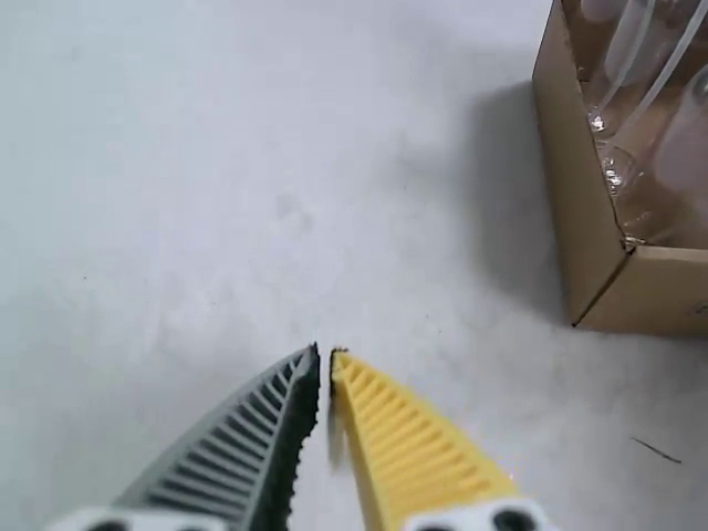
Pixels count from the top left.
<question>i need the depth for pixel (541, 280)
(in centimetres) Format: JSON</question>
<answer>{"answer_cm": 20.5}</answer>
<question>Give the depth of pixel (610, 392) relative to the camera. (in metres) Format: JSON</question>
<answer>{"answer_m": 0.178}</answer>
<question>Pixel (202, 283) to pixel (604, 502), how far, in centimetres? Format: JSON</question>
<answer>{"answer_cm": 16.7}</answer>
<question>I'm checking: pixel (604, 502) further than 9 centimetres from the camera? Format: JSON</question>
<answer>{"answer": true}</answer>
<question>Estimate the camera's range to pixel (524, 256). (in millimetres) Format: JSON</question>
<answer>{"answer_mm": 212}</answer>
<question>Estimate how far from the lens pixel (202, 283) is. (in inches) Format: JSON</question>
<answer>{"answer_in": 8.3}</answer>
